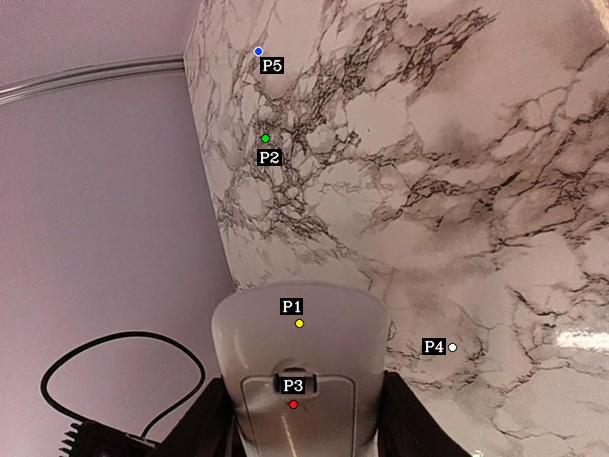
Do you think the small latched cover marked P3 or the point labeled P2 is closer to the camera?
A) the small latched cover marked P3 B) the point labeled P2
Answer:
A)
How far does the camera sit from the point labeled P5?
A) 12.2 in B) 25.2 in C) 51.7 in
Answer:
A)
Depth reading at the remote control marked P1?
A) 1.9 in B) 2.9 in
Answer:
B)
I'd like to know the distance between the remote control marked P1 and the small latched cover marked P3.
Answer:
0.8 in
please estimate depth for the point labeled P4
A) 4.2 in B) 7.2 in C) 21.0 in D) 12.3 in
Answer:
B)
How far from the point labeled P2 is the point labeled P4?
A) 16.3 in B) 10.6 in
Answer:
B)
